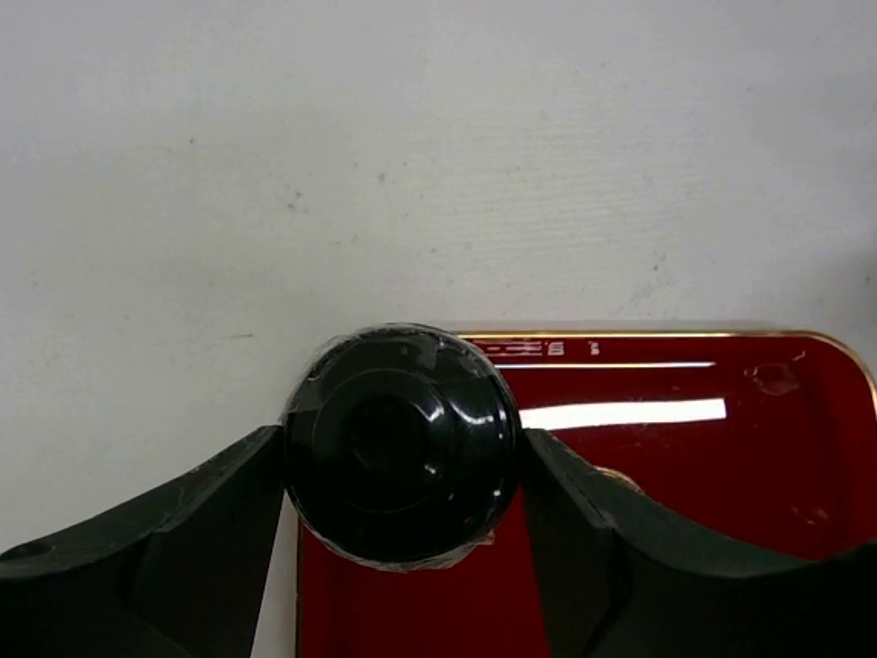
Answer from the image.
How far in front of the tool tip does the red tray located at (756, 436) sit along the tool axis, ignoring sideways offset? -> 2.5 inches
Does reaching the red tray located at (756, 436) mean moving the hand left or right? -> right
